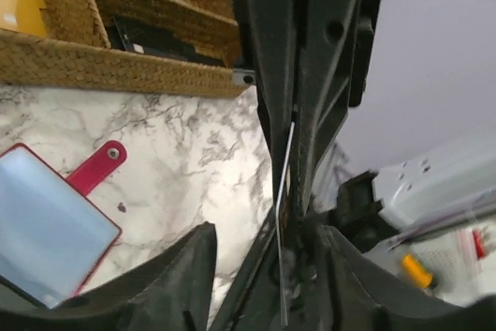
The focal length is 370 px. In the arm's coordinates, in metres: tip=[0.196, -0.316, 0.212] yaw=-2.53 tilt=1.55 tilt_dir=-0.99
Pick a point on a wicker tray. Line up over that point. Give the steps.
Wicker tray: at (76, 56)
Spot straight below the gripper: (47, 328)
Error right in the image ≈ -0.073 m, after correcting for the viewing angle (in raw pixels, the point is right of the landing spot)
Error up in the image ≈ 0.180 m
Image right, in the arm's axes = (cos(yaw), sin(yaw)) = (cos(-2.53), sin(-2.53)) = (-0.819, -0.574)
Image up, in the arm's axes = (-sin(yaw), cos(yaw)) = (0.574, -0.819)
Move = error right × image right + error up × image up = -0.073 × (-0.819, -0.574) + 0.180 × (0.574, -0.819) = (0.163, -0.106) m
Target = tip + move = (0.196, -0.316) + (0.163, -0.106) = (0.359, -0.422) m
Distance to move = √(0.163² + (-0.106)²) = 0.194 m
Lined up before moving (within 0.02 m)? 0.194 ≥ 0.02, so no
